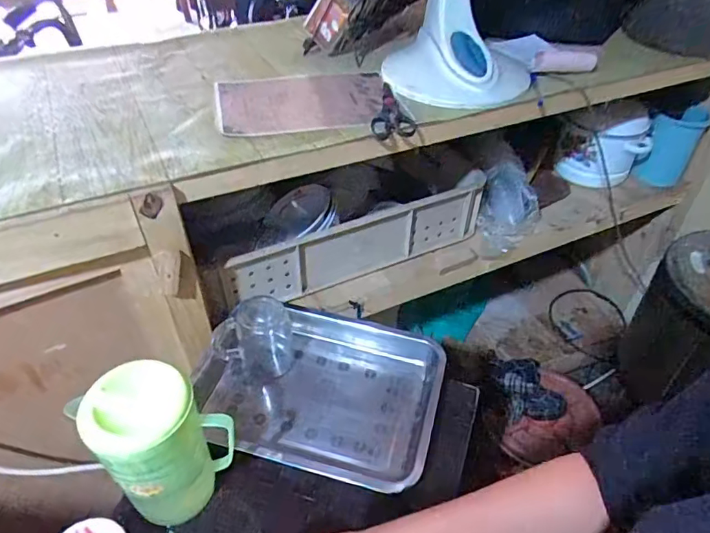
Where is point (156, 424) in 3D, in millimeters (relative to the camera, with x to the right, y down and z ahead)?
(-202, 161, 511)

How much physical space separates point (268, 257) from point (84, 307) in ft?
0.949

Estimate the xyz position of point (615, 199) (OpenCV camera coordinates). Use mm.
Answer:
(669, -172, 1307)

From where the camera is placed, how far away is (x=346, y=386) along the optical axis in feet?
2.529

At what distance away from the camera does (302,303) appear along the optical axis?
0.950 metres

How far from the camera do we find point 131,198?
635 mm

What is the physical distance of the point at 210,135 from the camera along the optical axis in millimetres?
727

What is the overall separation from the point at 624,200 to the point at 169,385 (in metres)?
1.212

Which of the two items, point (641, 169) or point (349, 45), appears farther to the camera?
point (641, 169)

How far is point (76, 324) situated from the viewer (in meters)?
0.742

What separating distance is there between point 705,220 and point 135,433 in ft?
5.454

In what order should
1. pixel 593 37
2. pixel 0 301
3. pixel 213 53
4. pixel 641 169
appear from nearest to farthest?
pixel 0 301
pixel 213 53
pixel 641 169
pixel 593 37

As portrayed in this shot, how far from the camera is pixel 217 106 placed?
819 millimetres

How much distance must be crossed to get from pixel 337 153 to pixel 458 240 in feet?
1.454

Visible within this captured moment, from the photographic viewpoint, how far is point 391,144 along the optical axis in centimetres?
78.0

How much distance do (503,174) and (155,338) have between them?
776 mm

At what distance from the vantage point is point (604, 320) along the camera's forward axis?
1610mm

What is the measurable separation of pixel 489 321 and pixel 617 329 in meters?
0.384

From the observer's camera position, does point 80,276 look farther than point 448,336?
No

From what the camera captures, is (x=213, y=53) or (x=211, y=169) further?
(x=213, y=53)

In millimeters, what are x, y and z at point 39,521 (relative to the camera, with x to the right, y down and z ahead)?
(-541, 438, 857)

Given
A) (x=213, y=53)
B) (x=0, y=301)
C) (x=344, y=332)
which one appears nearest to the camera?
(x=0, y=301)

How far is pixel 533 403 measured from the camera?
1.219 m
